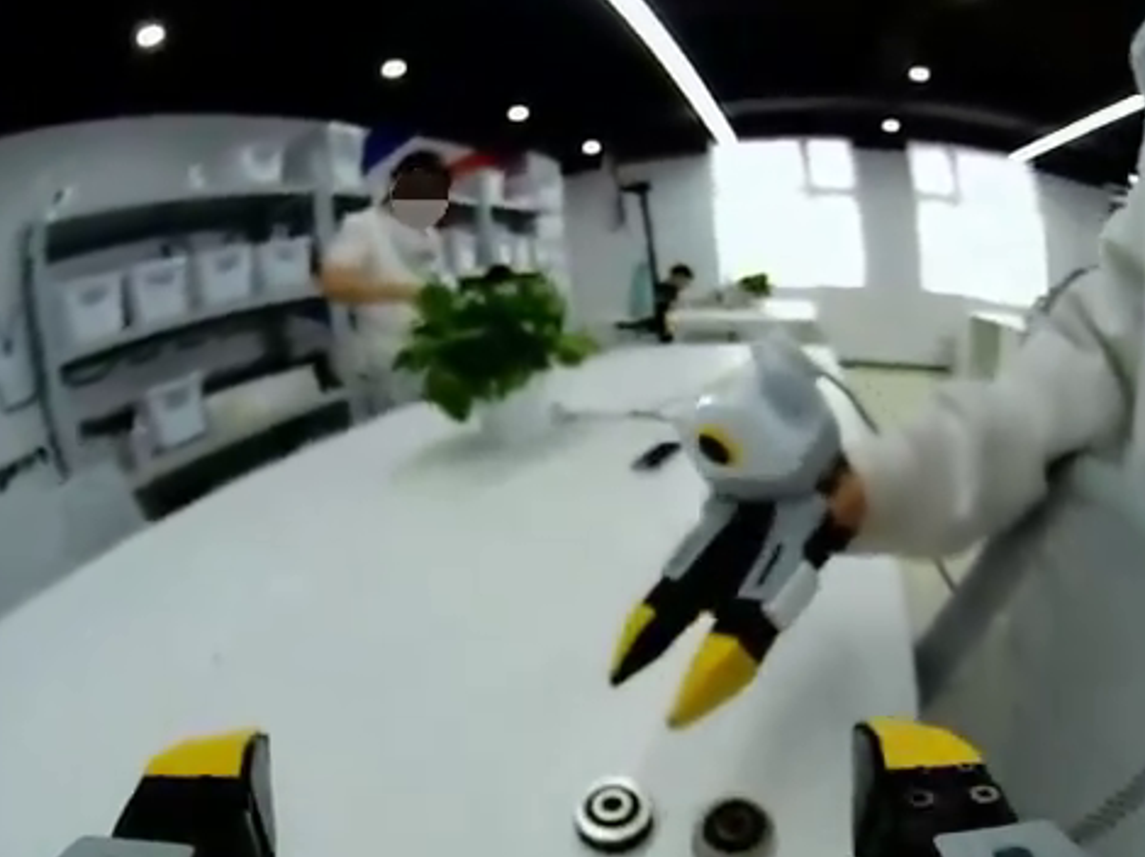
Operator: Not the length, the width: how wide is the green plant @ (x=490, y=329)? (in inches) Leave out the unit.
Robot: 11.4
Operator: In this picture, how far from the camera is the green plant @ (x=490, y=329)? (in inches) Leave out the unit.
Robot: 31.6
